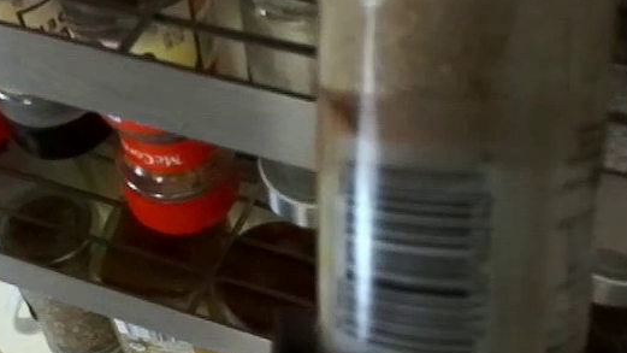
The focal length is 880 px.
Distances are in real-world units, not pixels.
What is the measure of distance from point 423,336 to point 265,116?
97mm

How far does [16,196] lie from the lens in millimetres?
365

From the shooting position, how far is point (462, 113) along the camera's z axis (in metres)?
0.117

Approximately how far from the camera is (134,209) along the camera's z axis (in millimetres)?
327

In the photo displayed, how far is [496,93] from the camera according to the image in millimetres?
116

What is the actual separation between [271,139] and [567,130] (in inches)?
4.17

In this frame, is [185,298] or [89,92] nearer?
[89,92]

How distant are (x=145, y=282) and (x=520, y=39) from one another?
0.243 meters

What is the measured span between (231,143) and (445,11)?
0.381ft

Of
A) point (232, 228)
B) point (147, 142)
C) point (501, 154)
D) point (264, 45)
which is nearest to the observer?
point (501, 154)

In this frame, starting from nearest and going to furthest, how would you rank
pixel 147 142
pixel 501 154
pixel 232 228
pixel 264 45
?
pixel 501 154 → pixel 264 45 → pixel 147 142 → pixel 232 228

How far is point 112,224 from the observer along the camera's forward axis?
0.351 m

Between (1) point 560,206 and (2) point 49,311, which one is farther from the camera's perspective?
(2) point 49,311

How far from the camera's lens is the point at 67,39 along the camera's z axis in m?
0.220

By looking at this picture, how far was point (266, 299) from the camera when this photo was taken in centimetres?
32.6

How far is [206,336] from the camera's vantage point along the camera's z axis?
325 millimetres

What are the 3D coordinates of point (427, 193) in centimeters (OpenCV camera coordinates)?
(1.5, 0.2, 12.0)

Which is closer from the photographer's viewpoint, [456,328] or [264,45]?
[456,328]

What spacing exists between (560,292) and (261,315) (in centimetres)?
20.3

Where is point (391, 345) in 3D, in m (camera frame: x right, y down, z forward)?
(0.011, 0.025, 0.128)

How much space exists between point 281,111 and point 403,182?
91mm

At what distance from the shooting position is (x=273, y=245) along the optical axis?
34.3cm

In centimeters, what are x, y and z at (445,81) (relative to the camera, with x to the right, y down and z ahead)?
(1.7, -1.2, 11.6)
